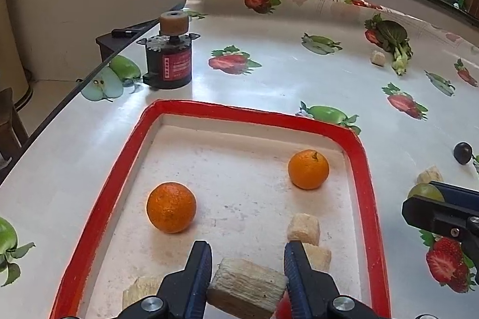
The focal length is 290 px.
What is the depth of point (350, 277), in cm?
20.0
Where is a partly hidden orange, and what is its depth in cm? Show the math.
Location: (306, 168)
Edges: (289, 176), (328, 163)
Apparent size = √((328 - 289)² + (176 - 163)²) = 41 px
True size ≈ 3.4 cm
Depth = focal length × true size / apparent size = 290 × 3.4 / 41 = 24.0 cm
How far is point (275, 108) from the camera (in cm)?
32.8
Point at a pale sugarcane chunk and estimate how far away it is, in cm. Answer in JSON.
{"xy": [243, 289], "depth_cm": 10.3}
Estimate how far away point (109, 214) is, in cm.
19.9
